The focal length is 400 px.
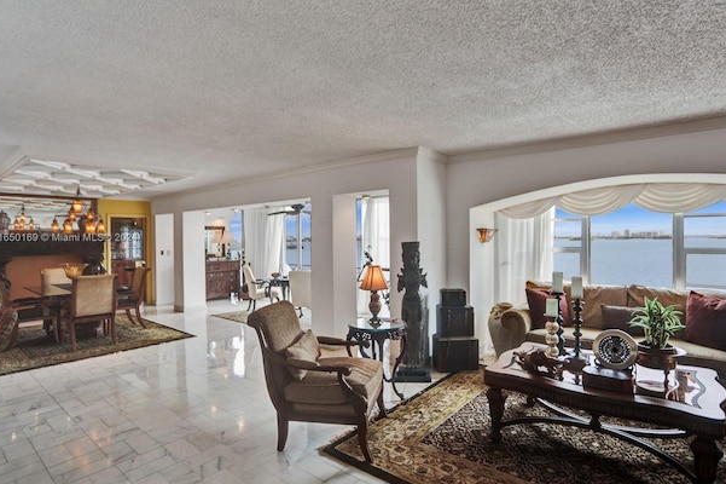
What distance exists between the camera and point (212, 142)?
4.08m

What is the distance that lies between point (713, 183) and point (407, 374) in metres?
3.41

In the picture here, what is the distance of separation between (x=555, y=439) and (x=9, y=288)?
9097mm

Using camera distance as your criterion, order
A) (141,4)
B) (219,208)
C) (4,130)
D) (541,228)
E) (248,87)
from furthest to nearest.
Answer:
1. (219,208)
2. (541,228)
3. (4,130)
4. (248,87)
5. (141,4)

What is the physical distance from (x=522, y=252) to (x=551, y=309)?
96.5 inches

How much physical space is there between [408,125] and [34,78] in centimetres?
262

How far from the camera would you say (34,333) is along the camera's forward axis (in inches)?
255

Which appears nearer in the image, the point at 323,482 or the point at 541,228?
the point at 323,482

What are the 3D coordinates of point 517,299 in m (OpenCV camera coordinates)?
(2.04, 0.76, 5.30)

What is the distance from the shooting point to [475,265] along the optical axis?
4859mm

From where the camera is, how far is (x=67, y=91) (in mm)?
2679

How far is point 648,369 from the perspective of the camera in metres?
2.85

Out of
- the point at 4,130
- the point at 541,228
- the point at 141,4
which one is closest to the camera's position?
the point at 141,4

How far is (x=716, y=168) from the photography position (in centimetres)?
334

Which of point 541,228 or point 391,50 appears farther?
point 541,228

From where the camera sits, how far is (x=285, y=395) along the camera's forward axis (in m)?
2.71

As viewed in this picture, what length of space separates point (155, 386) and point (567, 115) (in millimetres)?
4492

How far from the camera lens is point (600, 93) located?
109 inches

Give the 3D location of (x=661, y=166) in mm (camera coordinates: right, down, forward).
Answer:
(2697, -683, 3591)

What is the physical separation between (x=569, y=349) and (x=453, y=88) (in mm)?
2450

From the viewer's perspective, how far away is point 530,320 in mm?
4322

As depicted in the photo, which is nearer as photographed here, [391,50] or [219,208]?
[391,50]

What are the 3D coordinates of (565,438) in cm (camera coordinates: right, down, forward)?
(143, 138, 283)
